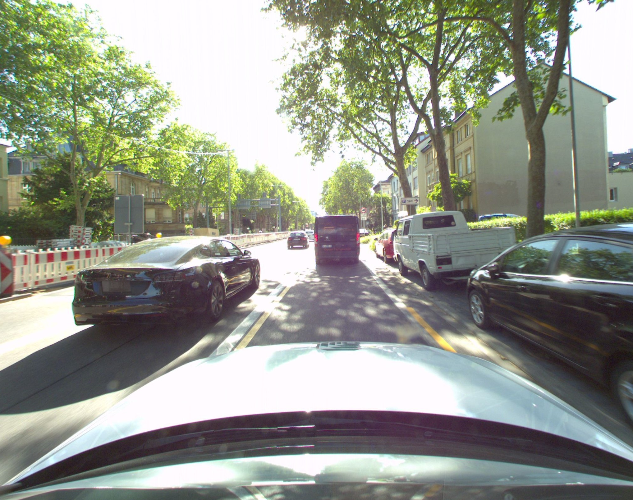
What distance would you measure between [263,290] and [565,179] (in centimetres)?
3186

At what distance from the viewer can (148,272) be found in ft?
13.7

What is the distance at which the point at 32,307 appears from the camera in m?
6.69

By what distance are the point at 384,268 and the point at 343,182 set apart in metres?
59.6

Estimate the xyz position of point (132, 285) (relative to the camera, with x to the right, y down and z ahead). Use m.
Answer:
(-2.37, 0.45, 4.09)

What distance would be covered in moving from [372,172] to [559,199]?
45936mm

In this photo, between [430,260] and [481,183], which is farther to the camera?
[481,183]

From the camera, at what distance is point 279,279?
9.43 meters

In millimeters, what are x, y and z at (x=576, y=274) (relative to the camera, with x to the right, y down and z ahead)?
(2480, 227, 2759)

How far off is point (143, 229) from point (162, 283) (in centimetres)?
1039

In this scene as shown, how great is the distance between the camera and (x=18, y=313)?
6236 mm

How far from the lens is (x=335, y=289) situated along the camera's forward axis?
766cm

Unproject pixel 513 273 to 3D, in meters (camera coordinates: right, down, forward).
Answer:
(2.32, 0.27, 3.44)

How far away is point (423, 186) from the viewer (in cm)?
4234

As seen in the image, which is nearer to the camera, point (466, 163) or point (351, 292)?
point (351, 292)

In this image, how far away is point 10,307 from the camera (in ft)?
22.4

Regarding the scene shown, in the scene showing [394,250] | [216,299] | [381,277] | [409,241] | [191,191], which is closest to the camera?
[216,299]

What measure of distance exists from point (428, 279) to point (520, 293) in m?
3.74

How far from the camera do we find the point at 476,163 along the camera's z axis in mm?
27154

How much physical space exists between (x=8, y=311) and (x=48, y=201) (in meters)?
30.3

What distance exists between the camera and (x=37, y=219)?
1090 inches

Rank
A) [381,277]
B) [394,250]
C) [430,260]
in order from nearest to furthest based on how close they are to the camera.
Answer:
[430,260] → [381,277] → [394,250]

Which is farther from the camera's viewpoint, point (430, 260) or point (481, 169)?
point (481, 169)
